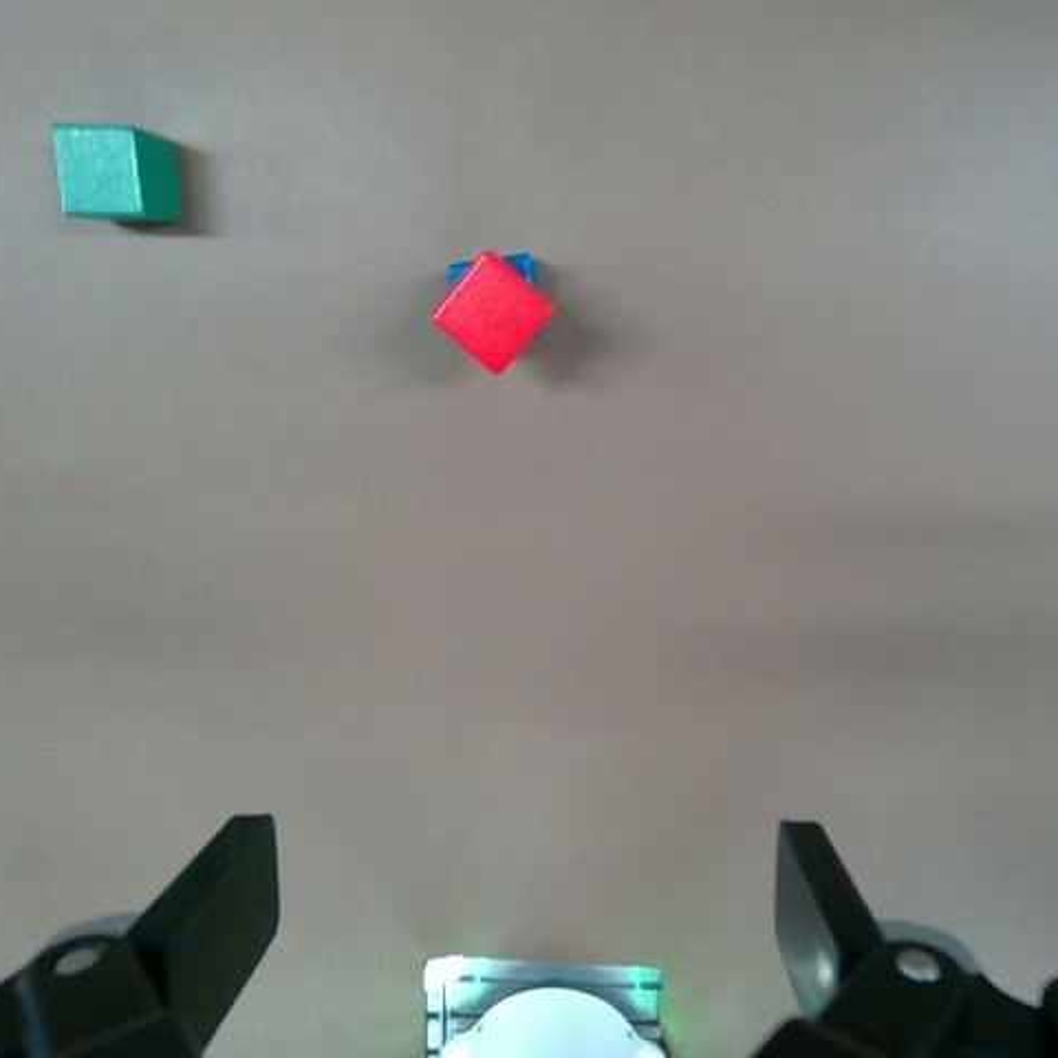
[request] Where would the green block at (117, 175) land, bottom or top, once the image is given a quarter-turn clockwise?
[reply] top
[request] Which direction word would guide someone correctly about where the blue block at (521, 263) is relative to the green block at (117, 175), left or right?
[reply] right
